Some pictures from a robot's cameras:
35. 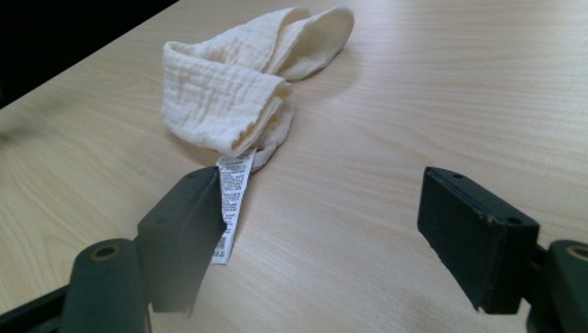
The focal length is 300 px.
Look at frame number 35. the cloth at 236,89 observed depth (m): 0.226
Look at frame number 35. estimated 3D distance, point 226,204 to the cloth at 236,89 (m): 0.088
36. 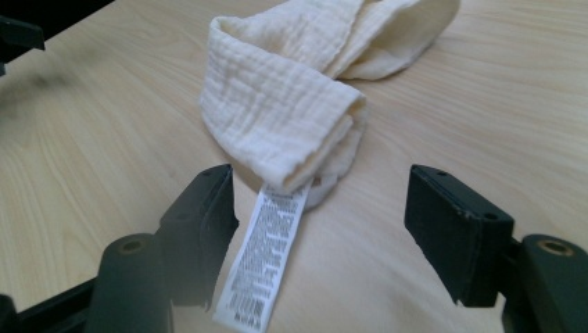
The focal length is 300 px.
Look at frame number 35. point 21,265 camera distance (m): 0.213
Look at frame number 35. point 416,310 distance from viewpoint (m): 0.130
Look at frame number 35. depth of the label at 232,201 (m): 0.195
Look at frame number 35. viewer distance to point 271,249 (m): 0.169
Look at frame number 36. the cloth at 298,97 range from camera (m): 0.176
